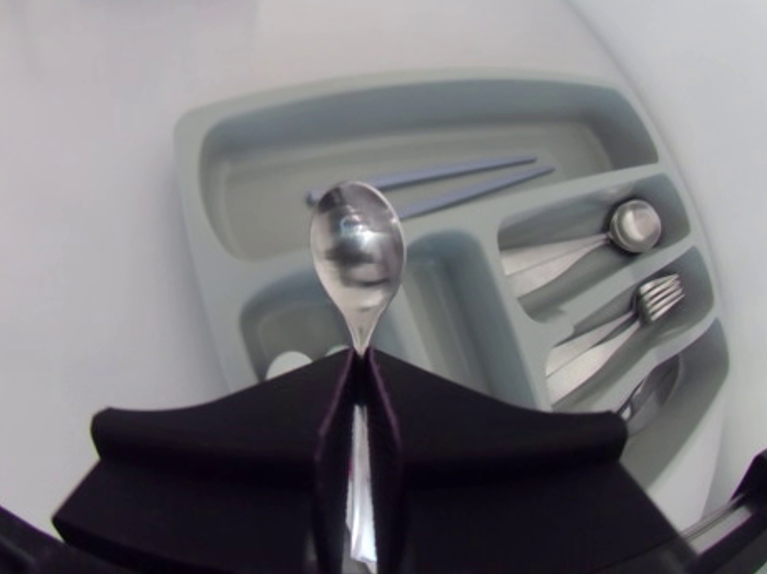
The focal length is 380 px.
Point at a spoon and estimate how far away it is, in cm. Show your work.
Pixel: (356, 229)
Endpoints: (342, 185), (376, 322)
Size in the image = sqrt((376 - 342)**2 + (322 - 185)**2) = 141 px
Actual size ~ 3.8 cm
Distance from the camera = focal length * actual size / size in the image = 380 * 3.8 / 141 = 10.2 cm
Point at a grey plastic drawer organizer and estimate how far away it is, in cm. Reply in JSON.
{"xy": [271, 145], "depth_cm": 18.9}
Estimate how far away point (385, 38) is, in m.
0.257
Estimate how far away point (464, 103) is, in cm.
21.8
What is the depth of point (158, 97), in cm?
18.8
